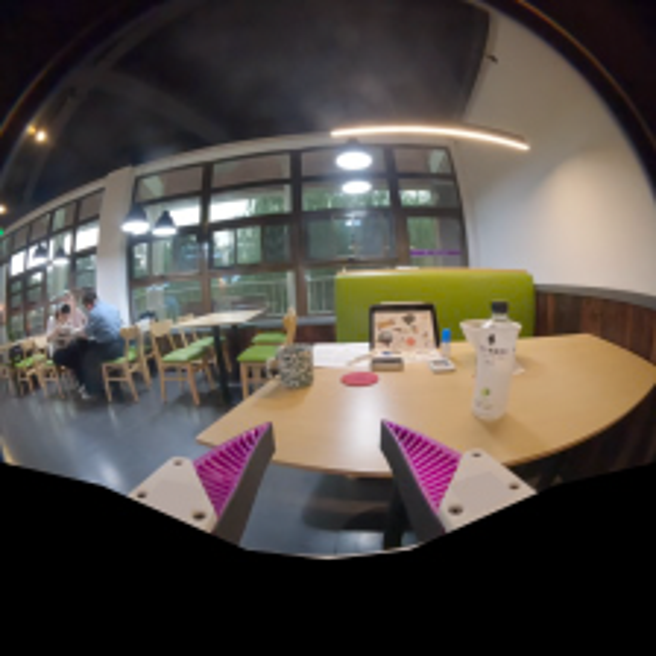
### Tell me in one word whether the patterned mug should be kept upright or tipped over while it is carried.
Upright

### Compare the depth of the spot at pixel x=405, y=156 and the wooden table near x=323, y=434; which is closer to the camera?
The wooden table near x=323, y=434 is the nearer one.

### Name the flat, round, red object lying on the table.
A red coaster

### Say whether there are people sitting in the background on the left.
Yes, there are.

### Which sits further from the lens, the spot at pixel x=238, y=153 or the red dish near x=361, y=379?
The spot at pixel x=238, y=153 is further.

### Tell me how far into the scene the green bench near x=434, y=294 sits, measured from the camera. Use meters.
The camera is 1.31 m from the green bench near x=434, y=294.

